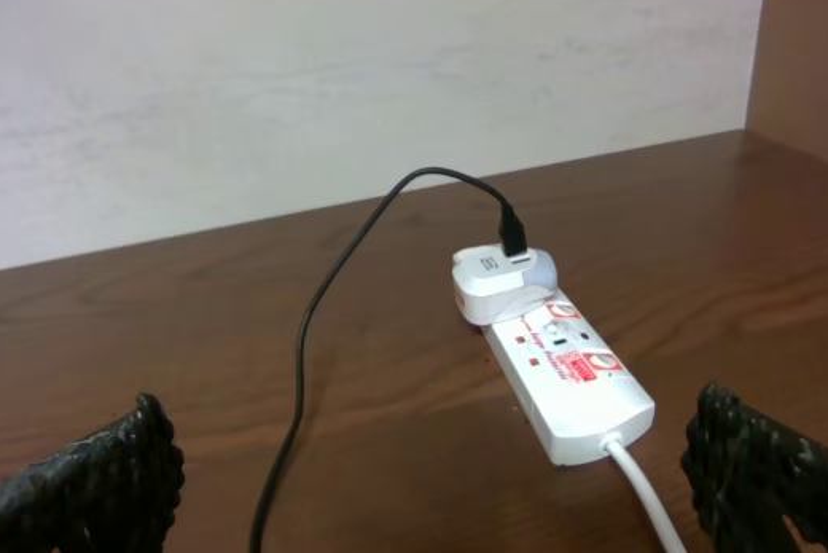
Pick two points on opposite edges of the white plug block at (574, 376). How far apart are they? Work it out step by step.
Physical span ≈ 6.3 cm
Endpoints: (521, 405), (613, 355)
Span in the image = √((613 − 521)² + (405 − 355)²) = 105 px
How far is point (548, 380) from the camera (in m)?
0.300
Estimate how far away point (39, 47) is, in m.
0.485
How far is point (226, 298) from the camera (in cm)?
47.2
